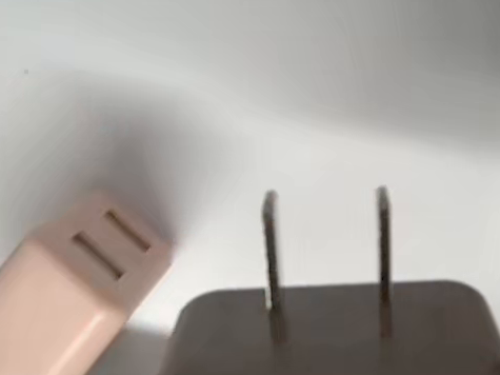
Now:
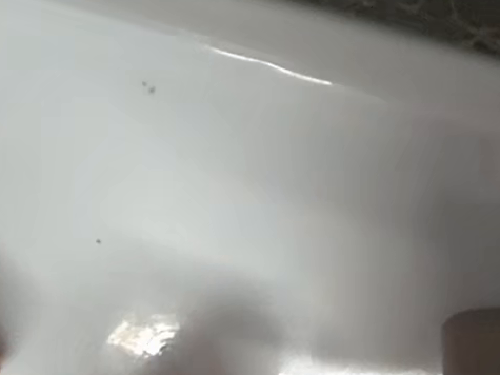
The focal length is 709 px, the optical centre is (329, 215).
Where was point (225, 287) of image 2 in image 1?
[140, 98]
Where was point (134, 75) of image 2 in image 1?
out of view
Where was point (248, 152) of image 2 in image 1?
out of view
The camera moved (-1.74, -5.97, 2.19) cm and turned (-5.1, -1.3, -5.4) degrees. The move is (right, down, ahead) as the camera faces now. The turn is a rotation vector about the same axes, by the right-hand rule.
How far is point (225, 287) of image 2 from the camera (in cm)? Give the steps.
Same point in image 1: (140, 98)
Lens distortion: small, but non-square pixels can throw off triangulation
Depth ~ 14.8 cm
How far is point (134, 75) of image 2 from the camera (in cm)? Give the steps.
Same point in image 1: out of view, so can't triangulate
Depth ~ 13.7 cm
